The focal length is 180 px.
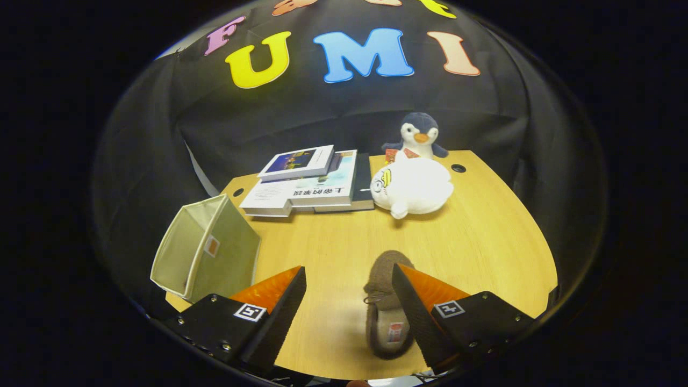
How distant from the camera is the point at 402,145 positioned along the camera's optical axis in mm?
465

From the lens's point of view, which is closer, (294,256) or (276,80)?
(294,256)

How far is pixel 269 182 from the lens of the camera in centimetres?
51.2

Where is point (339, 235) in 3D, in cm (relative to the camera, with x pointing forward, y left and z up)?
(40.3, 2.2, -9.2)

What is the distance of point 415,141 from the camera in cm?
41.3

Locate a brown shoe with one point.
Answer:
(384, 307)

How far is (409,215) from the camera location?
402 millimetres

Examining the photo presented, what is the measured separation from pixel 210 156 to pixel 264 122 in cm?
43.4

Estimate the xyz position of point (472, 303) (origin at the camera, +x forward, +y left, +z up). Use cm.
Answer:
(6.1, -6.7, -6.4)

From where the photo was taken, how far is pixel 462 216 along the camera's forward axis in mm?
361

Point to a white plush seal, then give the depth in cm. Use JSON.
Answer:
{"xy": [411, 187], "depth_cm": 35.8}

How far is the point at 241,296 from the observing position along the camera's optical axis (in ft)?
0.258

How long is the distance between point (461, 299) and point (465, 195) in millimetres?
432

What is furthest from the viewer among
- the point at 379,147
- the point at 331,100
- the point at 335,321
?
the point at 379,147

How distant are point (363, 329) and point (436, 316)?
25.6 centimetres

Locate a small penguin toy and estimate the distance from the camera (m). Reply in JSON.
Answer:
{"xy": [421, 135], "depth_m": 0.393}

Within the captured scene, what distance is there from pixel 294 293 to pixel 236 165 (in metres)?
0.940

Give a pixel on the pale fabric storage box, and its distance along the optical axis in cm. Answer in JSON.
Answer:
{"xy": [207, 249], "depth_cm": 21.9}

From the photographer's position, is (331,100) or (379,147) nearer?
(331,100)

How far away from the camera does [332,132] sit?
2.273ft

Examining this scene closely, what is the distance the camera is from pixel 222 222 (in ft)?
0.933
